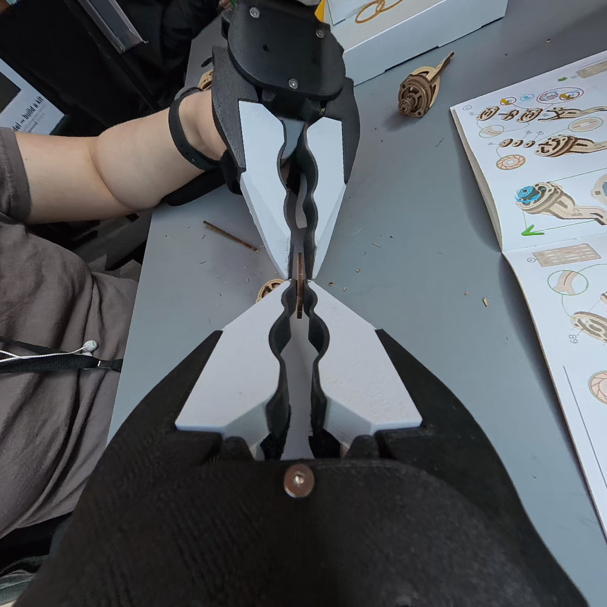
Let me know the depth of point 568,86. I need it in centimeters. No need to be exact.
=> 18 centimeters.
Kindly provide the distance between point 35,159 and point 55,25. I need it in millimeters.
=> 1145 millimeters.
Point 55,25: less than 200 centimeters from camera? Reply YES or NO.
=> YES.
